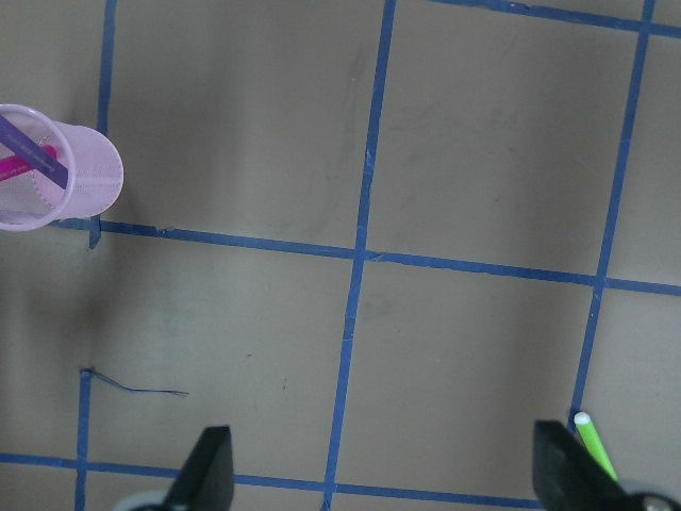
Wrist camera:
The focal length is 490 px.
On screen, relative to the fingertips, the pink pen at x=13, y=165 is higher.
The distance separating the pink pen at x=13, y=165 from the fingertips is 35 cm.
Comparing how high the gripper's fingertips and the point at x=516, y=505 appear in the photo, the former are higher.
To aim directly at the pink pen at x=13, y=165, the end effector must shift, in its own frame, up.
